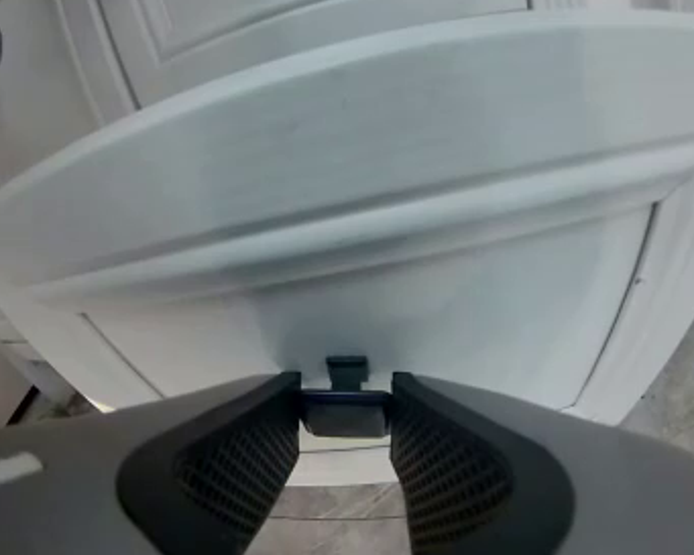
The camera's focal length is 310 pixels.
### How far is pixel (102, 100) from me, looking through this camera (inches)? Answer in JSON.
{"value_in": 6.7}

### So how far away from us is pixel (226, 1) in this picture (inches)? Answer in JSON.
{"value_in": 5.5}

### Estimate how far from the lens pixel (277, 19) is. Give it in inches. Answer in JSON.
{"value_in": 5.9}

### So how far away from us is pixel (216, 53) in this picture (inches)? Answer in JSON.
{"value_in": 6.3}

